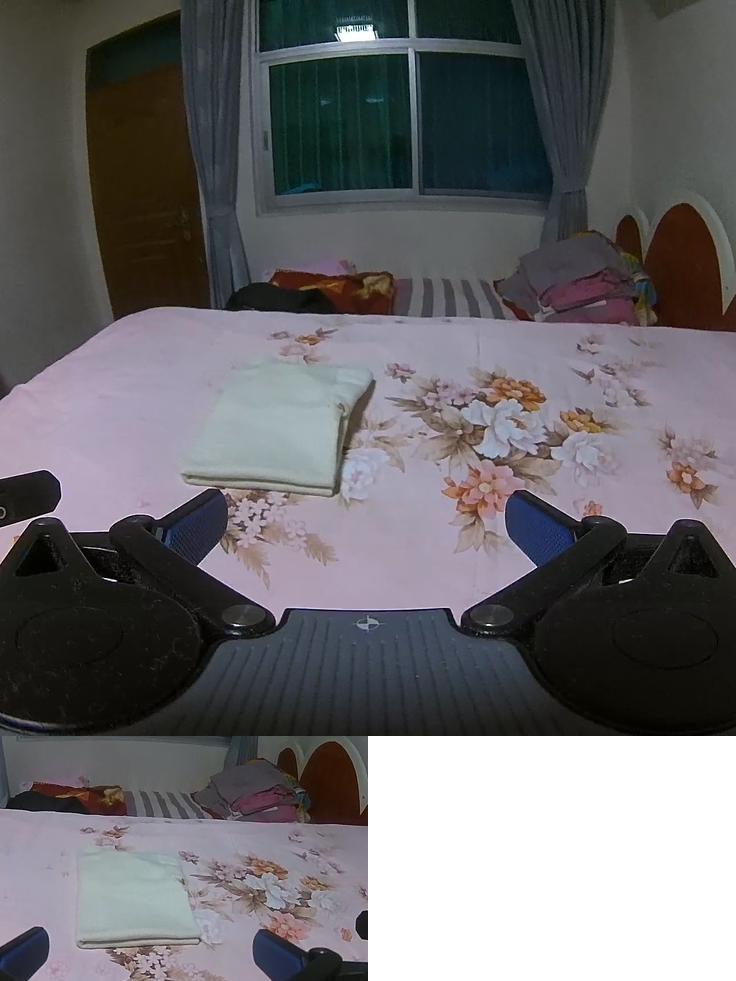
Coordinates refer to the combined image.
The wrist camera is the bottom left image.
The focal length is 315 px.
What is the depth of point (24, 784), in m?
2.007
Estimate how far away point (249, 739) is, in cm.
212.6
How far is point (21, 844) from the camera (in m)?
0.668
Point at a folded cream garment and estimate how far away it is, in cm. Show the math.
Location: (132, 901)
Opposite edges: (77, 897), (188, 894)
Size in pixels = sqrt((188 - 77)**2 + (897 - 894)**2) = 111 px
Actual size ~ 16.8 cm
Distance = focal length * actual size / size in pixels = 315 * 16.8 / 111 = 47.7 cm
